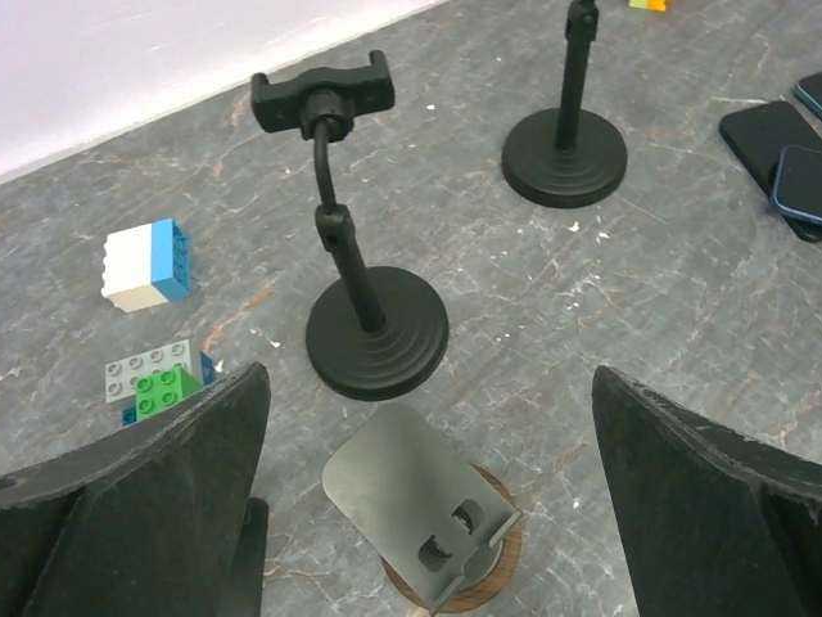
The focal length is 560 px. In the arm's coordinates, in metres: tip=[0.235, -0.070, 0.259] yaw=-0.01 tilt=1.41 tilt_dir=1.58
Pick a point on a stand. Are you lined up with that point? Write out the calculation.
Stand: at (563, 154)
Going straight down, the gripper lands at: (469, 507)
Gap right in the image ≈ 0.091 m
Gap up in the image ≈ 0.308 m
Image right, in the arm's axes = (cos(yaw), sin(yaw)) = (cos(-0.01), sin(-0.01)) = (1.000, -0.010)
Image up, in the arm's axes = (-sin(yaw), cos(yaw)) = (0.010, 1.000)
Move = gap right * image right + gap up * image up = 0.091 * (1.000, -0.010) + 0.308 * (0.010, 1.000) = (0.094, 0.307) m
Target = tip + move = (0.235, -0.070) + (0.094, 0.307) = (0.329, 0.237) m
Length of the move = sqrt(0.094^2 + 0.307^2) = 0.321 m
Lined up (within 0.02 m)? 0.321 >= 0.02, so no
